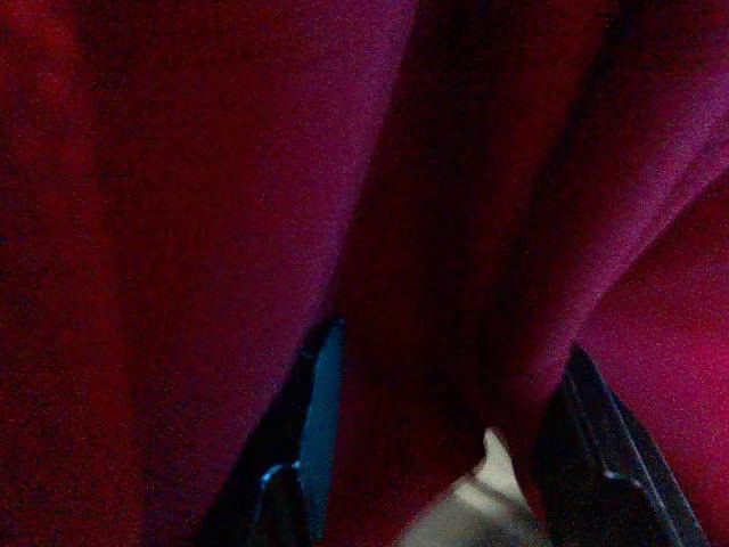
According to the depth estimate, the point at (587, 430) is 6.7 cm from the camera.
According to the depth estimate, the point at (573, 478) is 6.7 cm from the camera.
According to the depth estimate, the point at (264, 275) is 7.1 cm from the camera.
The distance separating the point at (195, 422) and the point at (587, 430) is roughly 6.1 cm.
